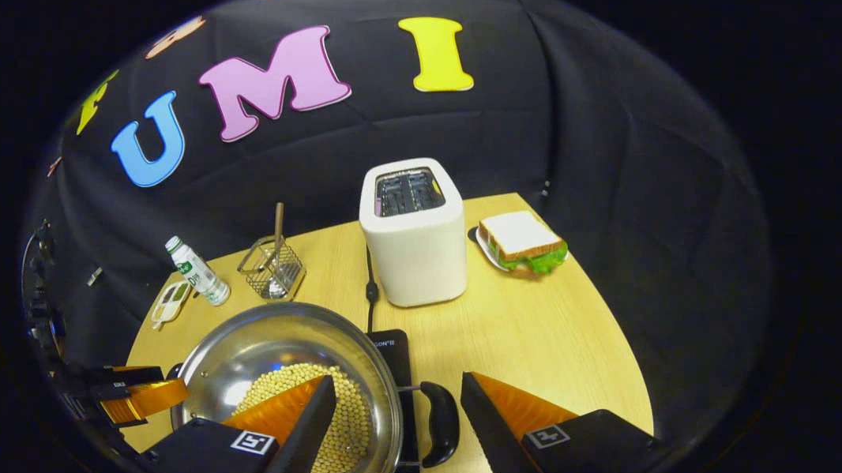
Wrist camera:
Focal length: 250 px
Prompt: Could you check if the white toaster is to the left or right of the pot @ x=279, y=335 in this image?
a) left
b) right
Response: b

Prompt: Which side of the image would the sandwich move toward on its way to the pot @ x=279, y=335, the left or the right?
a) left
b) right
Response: a

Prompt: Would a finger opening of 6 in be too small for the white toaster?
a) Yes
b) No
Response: b

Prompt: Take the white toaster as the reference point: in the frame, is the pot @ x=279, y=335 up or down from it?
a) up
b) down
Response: b

